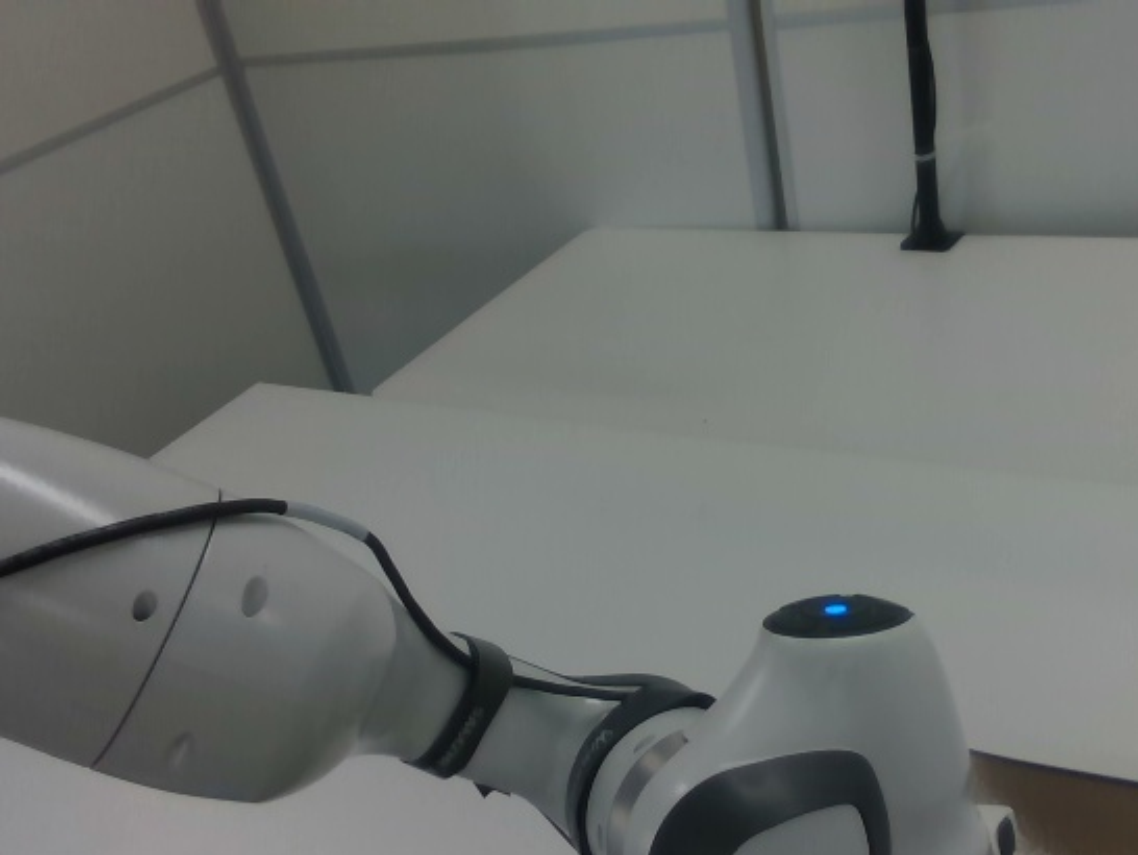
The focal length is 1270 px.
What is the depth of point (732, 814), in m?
0.523
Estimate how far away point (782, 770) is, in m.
0.538
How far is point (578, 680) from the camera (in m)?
0.644
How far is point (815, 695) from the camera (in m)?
0.551
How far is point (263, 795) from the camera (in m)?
0.459
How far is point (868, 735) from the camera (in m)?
0.554
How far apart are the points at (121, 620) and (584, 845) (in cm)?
26.4
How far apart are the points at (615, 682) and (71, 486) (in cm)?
30.5
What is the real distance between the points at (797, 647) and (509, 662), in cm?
14.3
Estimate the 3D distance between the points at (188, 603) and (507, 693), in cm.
19.7
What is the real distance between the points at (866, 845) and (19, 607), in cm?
34.2
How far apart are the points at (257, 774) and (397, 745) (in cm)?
13.0
